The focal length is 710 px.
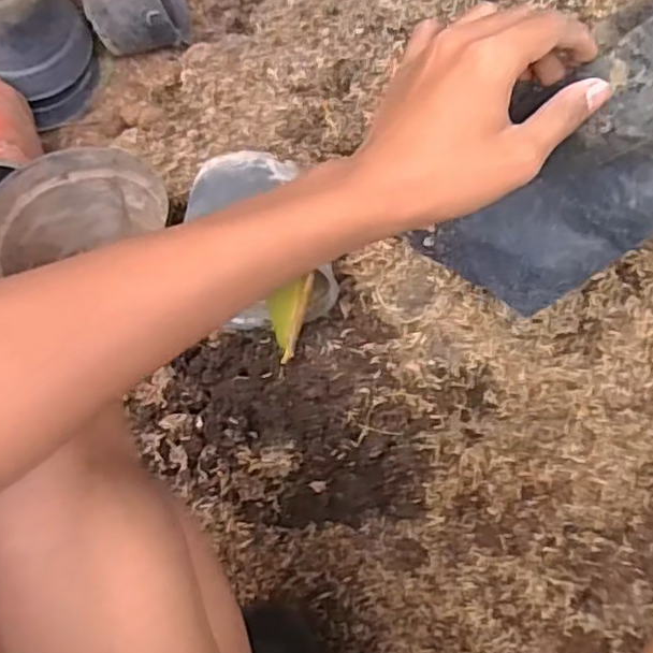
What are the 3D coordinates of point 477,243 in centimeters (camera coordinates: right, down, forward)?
(9.3, -5.1, 43.3)

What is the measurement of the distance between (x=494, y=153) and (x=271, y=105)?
351mm

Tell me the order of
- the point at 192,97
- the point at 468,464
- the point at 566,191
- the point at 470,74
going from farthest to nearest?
the point at 192,97 → the point at 468,464 → the point at 566,191 → the point at 470,74

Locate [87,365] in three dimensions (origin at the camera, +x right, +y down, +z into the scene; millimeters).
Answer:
(-84, 14, 255)

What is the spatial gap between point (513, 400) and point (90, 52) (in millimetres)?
514

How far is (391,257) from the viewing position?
0.589 metres

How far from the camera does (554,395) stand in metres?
0.538

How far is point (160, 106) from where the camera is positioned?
701mm

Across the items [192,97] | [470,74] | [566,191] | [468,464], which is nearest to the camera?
[470,74]

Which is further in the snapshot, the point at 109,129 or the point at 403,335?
the point at 109,129

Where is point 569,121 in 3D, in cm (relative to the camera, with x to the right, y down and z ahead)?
(11.3, -9.5, 32.6)

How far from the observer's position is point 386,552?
0.577 meters

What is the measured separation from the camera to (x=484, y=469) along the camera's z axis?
0.546 metres

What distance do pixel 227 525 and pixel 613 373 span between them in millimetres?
330

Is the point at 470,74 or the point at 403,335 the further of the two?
the point at 403,335

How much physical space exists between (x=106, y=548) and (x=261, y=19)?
1.720ft

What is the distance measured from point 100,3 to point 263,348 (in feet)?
1.193

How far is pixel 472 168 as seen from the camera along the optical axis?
30.7 centimetres

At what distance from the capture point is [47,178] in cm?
58.0

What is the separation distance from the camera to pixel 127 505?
0.306 metres

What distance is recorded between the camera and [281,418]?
561 millimetres

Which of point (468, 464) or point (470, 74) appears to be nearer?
point (470, 74)

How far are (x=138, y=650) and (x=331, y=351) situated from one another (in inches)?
12.10
